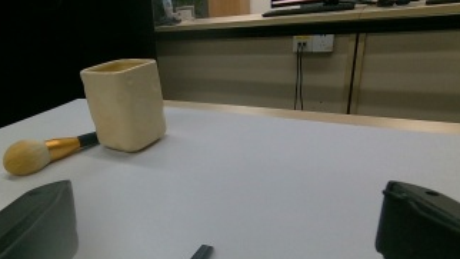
true width of the cup at column 122, row 80 - 9.7 centimeters
camera depth of the cup at column 122, row 80 - 36.9 centimeters
depth at the gold ferrule - 42.2 centimeters
